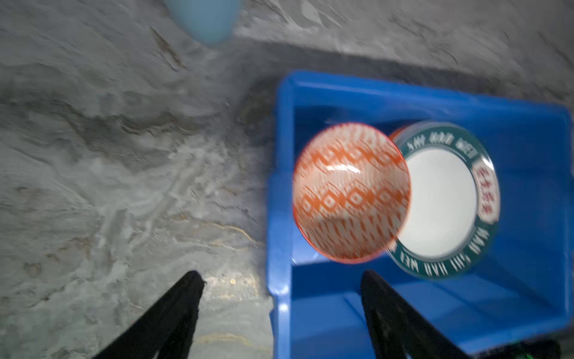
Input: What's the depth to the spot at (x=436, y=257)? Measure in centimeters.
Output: 26.0 cm
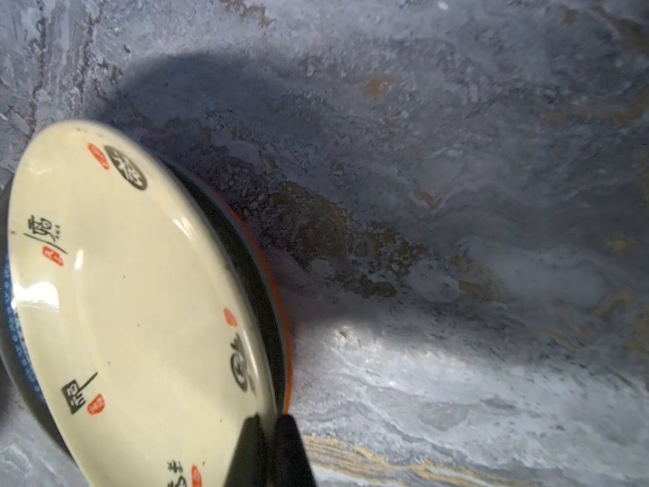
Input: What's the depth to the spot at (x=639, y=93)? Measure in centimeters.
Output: 11.2 cm
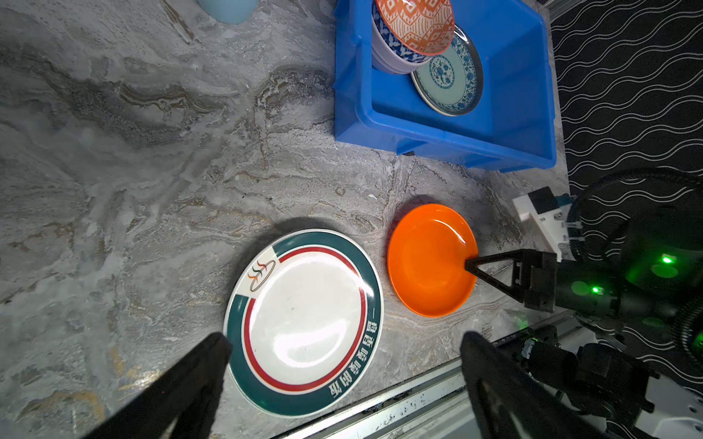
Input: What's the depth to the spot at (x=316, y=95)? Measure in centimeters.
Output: 32.1 cm
